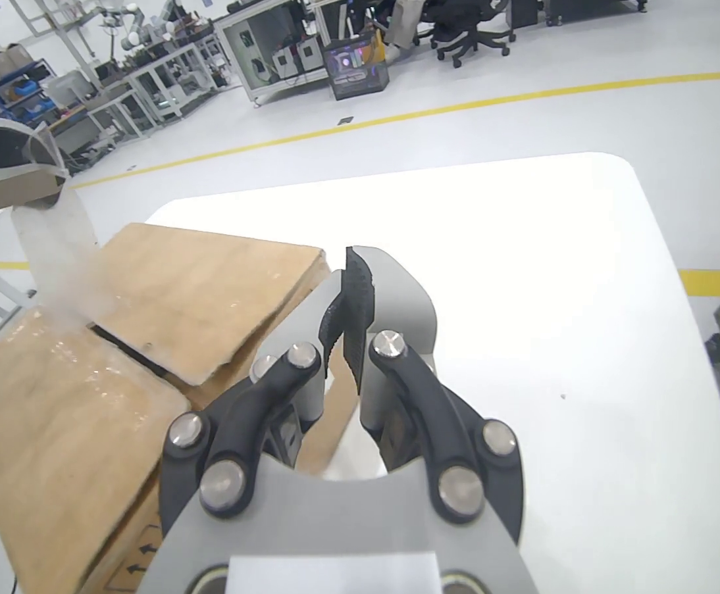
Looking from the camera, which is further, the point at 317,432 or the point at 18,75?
the point at 18,75

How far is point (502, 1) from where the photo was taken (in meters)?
2.19

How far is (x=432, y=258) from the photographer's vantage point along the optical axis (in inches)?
16.13

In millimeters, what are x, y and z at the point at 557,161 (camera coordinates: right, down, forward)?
(291, -200, 450)

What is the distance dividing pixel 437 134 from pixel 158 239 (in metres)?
1.89

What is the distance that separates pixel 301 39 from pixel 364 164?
219.4 centimetres

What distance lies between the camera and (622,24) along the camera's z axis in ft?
7.04

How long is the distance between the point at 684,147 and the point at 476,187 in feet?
4.86

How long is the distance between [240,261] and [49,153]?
160 mm

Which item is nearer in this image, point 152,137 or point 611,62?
point 611,62

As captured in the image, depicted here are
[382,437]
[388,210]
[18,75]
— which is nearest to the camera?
[382,437]

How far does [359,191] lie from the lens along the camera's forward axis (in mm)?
559

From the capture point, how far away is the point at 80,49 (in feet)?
13.37

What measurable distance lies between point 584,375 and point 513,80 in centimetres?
246.5

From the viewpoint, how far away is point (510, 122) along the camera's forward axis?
1.69m

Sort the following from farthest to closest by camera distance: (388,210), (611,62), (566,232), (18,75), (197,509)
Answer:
1. (18,75)
2. (611,62)
3. (388,210)
4. (566,232)
5. (197,509)

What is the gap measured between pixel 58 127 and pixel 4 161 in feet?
19.22

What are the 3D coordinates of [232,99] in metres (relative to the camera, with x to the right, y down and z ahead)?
(-1.725, -2.646, 3.918)

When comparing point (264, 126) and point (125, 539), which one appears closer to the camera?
point (125, 539)

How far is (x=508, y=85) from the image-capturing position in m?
1.98

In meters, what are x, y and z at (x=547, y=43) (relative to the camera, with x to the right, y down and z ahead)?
(1.493, -2.008, 2.270)

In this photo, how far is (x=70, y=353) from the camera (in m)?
0.22

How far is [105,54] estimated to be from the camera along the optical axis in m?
4.11
